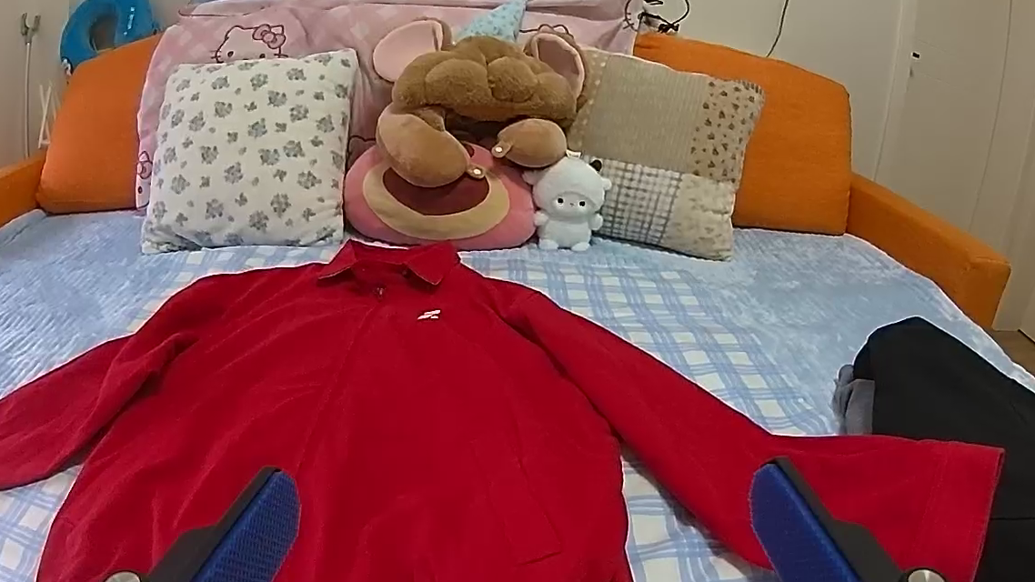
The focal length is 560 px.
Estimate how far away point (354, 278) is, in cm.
75.6
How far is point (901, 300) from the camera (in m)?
0.844
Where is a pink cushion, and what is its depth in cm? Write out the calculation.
Location: (474, 215)
Opposite edges: (344, 197), (531, 197)
Size in pixels = 531 - 344 = 187 px
Actual size ≈ 33.4 cm
Depth = focal length · actual size / size in pixels = 560 · 33.4 / 187 = 100.0 cm
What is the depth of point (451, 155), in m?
0.884
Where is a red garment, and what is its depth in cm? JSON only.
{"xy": [444, 416], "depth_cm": 49.3}
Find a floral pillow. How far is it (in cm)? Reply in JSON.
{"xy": [252, 136], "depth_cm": 87.0}
